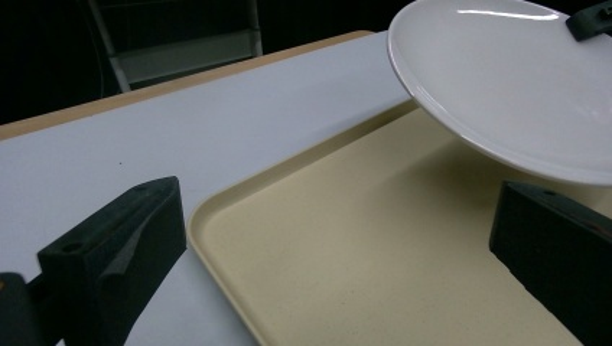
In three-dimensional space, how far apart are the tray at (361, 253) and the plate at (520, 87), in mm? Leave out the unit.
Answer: 177
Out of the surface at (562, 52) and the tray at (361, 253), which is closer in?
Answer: tray at (361, 253)
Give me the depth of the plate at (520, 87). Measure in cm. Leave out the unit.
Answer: 23.8
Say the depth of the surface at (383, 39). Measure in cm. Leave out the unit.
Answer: 60.6
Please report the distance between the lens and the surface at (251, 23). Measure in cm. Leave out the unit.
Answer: 178.5
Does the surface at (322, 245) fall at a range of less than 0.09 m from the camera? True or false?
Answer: False
